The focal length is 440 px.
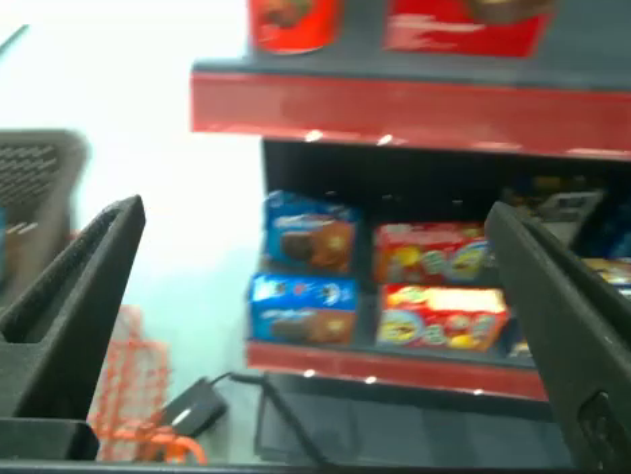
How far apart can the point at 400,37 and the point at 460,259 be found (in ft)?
1.327

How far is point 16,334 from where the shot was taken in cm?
7.9

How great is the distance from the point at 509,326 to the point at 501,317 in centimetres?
5.8

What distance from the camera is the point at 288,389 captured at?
1002 mm

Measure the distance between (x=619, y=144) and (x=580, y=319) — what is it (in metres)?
0.245

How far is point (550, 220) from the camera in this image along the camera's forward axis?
617 mm

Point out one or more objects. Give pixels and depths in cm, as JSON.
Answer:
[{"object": "basket", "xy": [19, 174], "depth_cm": 34.4}]

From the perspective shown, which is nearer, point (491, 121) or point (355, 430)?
point (491, 121)

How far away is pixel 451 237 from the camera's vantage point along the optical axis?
0.607 m

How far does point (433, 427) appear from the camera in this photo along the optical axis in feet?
3.102

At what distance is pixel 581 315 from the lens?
9.1 cm

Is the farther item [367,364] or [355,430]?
[355,430]

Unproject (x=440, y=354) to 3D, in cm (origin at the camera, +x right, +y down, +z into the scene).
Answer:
(16.2, 15.2, 58.4)

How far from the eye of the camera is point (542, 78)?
0.275 metres

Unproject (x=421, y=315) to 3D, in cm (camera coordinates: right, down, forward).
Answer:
(12.9, 9.5, 54.6)

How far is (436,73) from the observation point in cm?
27.7

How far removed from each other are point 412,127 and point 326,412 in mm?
827

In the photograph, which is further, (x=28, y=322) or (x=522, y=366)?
(x=522, y=366)
